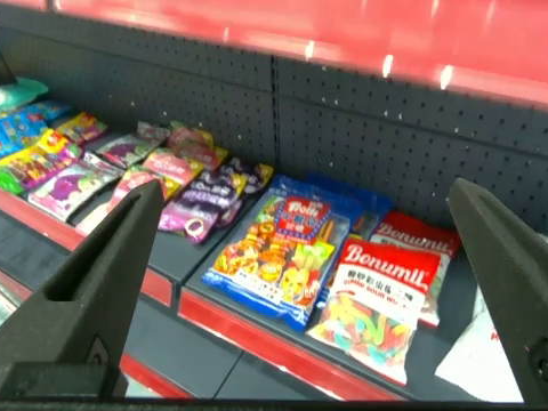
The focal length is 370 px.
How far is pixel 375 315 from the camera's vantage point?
1.564ft

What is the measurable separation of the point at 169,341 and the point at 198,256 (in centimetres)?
41.8

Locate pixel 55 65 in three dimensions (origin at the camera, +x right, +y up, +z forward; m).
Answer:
(-0.542, 0.347, 0.920)

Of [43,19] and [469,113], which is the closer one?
[469,113]

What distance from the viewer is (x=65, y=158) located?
80.6 centimetres

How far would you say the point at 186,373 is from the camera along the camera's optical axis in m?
0.861

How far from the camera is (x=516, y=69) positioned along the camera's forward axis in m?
0.153

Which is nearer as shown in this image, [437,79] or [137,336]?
[437,79]

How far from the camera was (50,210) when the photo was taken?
2.188ft

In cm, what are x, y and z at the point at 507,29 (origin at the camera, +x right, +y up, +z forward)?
(9.5, 7.2, 15.0)

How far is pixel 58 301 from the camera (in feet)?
0.243

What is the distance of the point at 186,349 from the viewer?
0.894 m

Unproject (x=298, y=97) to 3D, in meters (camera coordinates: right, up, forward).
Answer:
(0.040, 0.178, 0.619)

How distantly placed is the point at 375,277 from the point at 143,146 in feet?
1.914

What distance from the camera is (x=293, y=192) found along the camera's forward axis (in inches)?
25.27

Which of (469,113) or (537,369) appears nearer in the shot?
(537,369)

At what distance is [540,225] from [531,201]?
0.143 ft

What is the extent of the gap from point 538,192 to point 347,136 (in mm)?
283

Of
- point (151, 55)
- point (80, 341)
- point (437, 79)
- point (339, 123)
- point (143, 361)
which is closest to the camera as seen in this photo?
point (80, 341)

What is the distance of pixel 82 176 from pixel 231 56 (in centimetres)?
37.1

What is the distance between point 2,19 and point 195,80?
0.590m

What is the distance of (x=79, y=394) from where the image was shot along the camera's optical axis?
60 millimetres

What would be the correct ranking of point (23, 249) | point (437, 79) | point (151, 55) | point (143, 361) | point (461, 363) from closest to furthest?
point (437, 79) → point (461, 363) → point (151, 55) → point (143, 361) → point (23, 249)
